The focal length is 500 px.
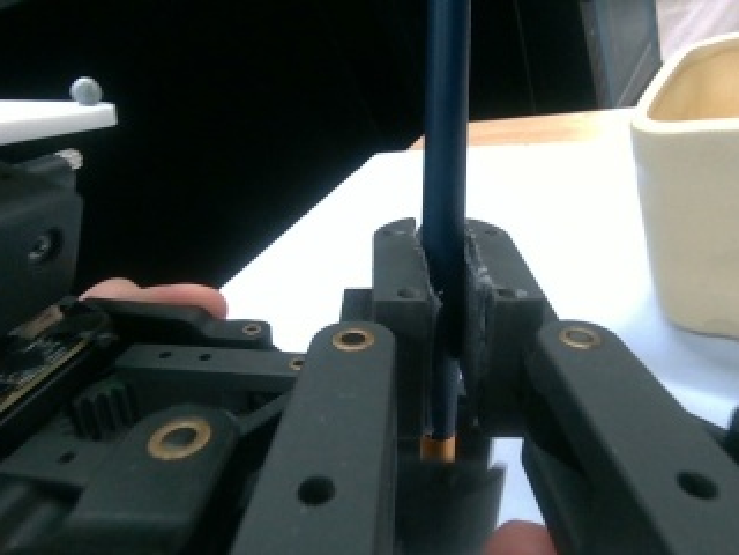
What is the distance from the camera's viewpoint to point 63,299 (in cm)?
14.7

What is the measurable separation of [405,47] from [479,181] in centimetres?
103.8

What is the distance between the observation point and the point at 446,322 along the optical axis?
10.4 centimetres

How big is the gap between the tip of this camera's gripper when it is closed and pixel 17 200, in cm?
10.1

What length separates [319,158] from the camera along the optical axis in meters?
1.342

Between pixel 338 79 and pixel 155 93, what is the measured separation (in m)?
0.495

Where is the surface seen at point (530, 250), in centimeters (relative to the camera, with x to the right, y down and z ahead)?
(10.8, -1.8, 33.2)

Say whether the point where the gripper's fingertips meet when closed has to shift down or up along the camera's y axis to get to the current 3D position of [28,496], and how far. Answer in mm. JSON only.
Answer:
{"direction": "down", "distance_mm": 31}

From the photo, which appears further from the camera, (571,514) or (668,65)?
(668,65)

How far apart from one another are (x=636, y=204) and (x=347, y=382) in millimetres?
321

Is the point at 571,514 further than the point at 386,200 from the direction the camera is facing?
No

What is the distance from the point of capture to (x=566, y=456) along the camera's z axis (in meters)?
0.069

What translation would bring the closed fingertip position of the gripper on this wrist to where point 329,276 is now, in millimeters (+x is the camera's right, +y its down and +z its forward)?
(-49, -7, 308)

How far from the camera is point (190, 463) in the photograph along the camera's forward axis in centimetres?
5.6

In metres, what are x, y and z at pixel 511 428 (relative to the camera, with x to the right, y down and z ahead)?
(0.024, 0.026, 0.084)

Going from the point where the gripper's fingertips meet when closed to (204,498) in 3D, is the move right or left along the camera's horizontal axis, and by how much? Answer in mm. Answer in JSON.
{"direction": "left", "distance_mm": 32}

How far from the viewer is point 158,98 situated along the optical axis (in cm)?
104.0

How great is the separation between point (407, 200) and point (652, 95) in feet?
0.925

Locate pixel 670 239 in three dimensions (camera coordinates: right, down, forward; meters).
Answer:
(0.125, -0.016, 0.199)

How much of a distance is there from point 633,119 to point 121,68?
103.8 centimetres

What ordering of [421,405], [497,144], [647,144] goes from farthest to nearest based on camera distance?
[497,144], [647,144], [421,405]

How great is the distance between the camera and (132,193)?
103.4cm

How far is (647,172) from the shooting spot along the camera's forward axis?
0.188 meters

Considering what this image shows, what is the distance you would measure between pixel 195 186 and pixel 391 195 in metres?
0.756

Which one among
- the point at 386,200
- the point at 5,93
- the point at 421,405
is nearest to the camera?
the point at 421,405

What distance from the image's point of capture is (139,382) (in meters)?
0.127
